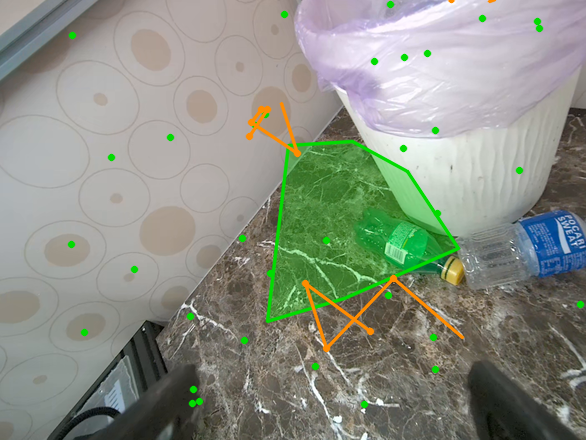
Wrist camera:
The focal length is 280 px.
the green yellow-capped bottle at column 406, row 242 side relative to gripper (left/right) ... Right
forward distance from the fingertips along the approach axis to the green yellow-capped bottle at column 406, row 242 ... 25 centimetres
